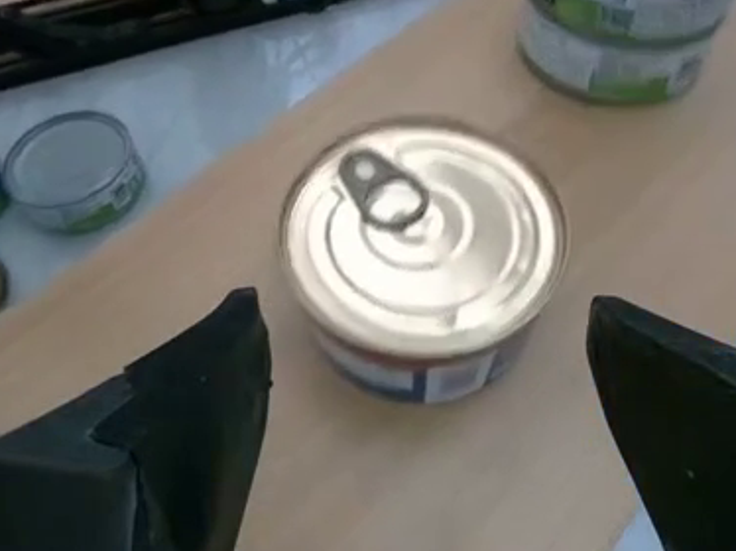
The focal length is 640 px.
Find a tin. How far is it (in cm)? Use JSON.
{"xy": [422, 223], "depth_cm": 18.9}
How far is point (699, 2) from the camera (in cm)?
23.1
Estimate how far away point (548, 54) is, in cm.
27.0
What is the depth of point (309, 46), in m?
0.540
